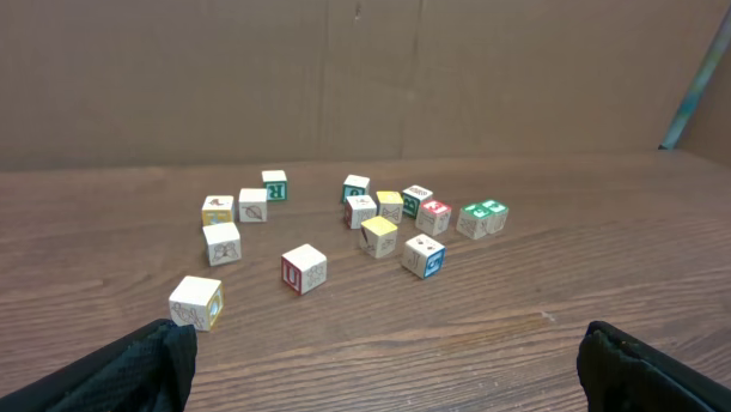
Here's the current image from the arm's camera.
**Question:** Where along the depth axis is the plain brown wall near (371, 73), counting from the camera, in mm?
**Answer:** 606 mm.

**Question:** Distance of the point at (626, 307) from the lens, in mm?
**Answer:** 388 mm.

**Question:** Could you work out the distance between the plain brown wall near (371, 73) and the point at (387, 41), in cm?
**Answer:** 5.3 cm.

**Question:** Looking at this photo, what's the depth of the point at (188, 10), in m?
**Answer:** 0.497 m.

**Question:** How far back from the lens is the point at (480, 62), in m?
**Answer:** 0.653 m.

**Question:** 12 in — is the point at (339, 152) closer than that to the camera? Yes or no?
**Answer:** No.

